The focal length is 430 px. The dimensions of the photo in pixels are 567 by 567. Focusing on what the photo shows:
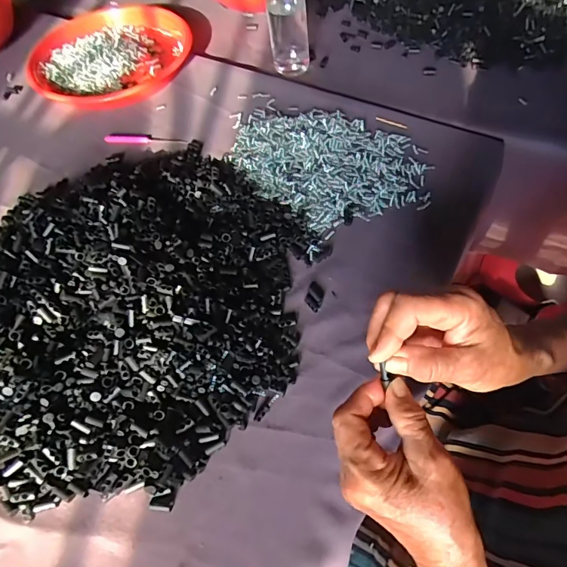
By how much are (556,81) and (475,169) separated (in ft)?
0.727

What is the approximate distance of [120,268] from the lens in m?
0.454

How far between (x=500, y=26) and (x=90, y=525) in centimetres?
84.7

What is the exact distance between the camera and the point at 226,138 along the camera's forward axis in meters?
0.597

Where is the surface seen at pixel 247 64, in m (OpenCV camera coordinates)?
(-0.058, -0.361, 0.718)

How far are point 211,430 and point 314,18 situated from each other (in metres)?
0.718

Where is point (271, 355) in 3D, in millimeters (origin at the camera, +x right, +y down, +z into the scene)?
(-11, 70, 417)

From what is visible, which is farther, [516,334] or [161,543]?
[161,543]

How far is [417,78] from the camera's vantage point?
2.130 feet

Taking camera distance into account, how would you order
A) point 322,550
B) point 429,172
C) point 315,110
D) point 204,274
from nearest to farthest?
point 322,550, point 204,274, point 429,172, point 315,110

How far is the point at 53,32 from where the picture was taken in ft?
2.538

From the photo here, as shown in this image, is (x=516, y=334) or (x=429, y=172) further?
(x=429, y=172)

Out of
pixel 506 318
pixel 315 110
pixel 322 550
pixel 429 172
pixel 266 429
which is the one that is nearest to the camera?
pixel 322 550

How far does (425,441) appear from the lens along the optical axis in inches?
9.89

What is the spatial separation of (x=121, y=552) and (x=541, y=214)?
674 mm

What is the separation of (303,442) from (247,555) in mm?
96

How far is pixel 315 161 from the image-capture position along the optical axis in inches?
22.09

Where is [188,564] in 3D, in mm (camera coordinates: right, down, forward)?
(-74, 222, 346)

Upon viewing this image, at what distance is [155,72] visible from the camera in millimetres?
697

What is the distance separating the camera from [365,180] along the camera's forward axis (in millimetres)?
539

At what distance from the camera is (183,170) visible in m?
0.544

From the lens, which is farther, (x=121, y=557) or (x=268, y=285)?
(x=268, y=285)

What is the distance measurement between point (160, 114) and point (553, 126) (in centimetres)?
55.6
